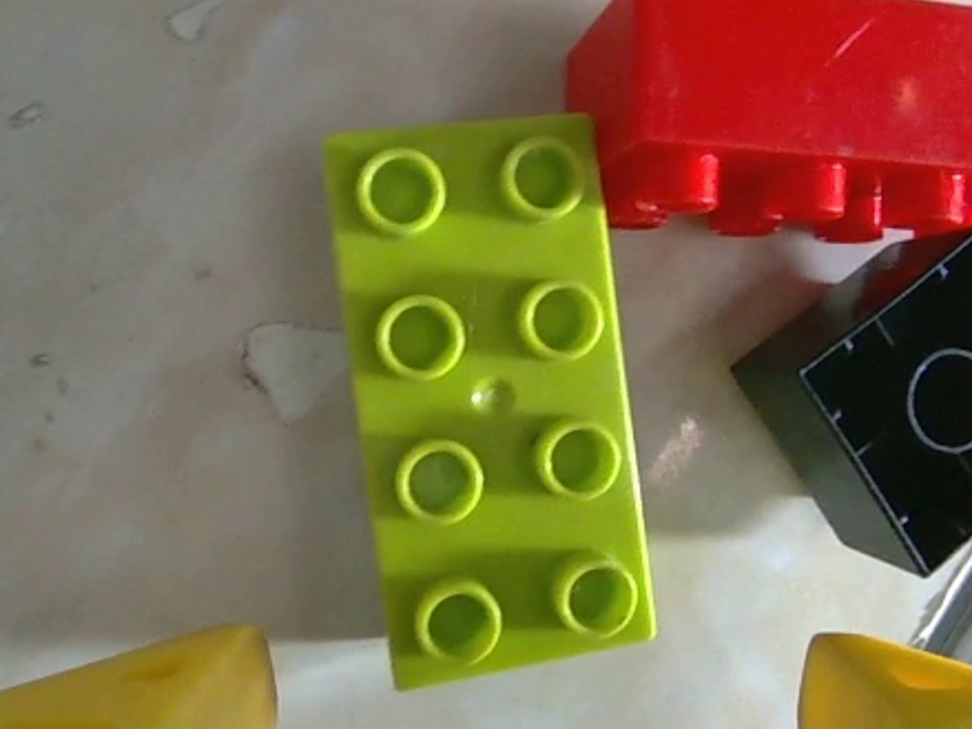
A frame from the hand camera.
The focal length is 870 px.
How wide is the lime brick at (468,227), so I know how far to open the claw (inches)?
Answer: 1.2 inches
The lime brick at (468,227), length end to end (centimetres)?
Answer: 6.2 centimetres
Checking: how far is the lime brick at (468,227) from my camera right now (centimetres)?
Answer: 9.8 centimetres
